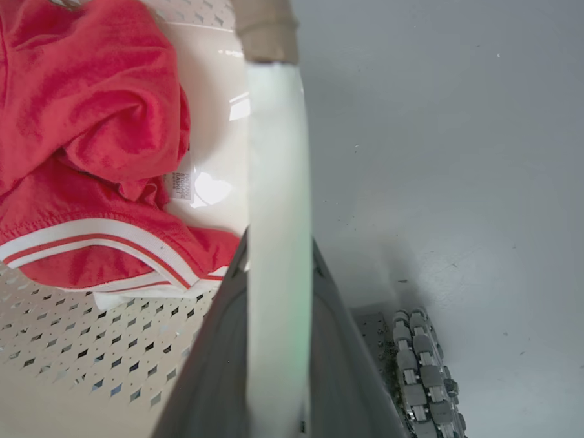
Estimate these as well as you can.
Input: Point column 97, row 137 is how far from point column 153, row 149?
A. 4.4 cm
B. 3.0 cm
Output: B
Input: What is the Euclidean distance between point column 137, row 184 and point column 55, row 150?
A. 2.4 cm
B. 1.2 cm
C. 4.7 cm
Output: C
Input: How much distance separates the camera from point column 133, row 266?
A. 41.0 cm
B. 82.3 cm
C. 20.4 cm
Output: C
Input: how far away is point column 137, row 184 from the camera in this shot
A. 12.7 cm
B. 19.3 cm
C. 8.4 cm
Output: B
Input: point column 48, row 103 or point column 97, row 252 nearer to camera
A. point column 97, row 252
B. point column 48, row 103
Output: B
Input: Please tell me the depth of point column 153, row 149 as seen from the camera.
A. 145.6 cm
B. 35.8 cm
C. 17.8 cm
D. 72.2 cm
Output: C
Input: For this image, determine the depth of point column 55, row 150.
A. 32.2 cm
B. 4.3 cm
C. 16.5 cm
D. 8.4 cm
Output: C
